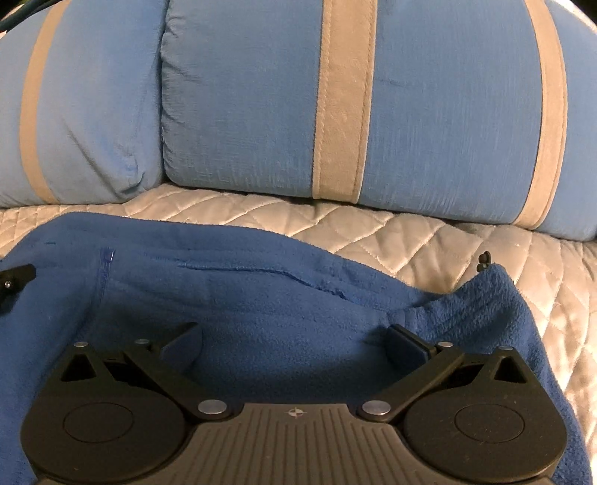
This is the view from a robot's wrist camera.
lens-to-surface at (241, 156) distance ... 23 cm.
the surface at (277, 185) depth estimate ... 24 cm.
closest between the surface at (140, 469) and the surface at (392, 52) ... The surface at (140, 469).
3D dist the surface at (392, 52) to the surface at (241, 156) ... 16 cm.
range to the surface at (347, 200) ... 25 cm.
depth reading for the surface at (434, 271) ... 20 cm.
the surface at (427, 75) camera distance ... 17 cm.
